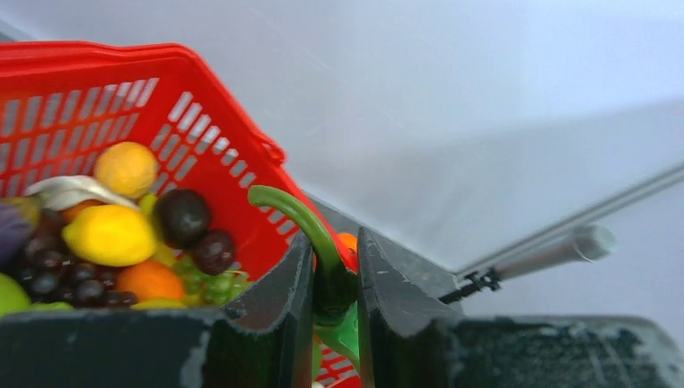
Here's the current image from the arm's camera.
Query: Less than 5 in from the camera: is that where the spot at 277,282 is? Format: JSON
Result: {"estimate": true}
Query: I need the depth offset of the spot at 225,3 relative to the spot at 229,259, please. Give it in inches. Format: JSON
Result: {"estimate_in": 4.6}
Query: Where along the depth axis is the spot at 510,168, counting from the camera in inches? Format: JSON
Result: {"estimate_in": 31.8}
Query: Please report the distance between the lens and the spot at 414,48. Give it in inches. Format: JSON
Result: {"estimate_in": 23.7}
